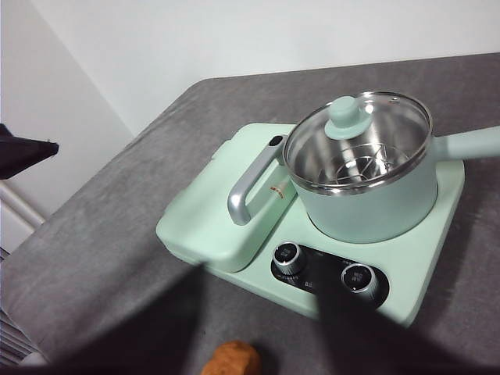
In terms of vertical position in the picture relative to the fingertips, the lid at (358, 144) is further up.
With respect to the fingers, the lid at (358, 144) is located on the right.
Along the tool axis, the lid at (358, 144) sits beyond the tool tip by 10.6in.
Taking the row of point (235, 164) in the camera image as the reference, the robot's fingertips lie below it.
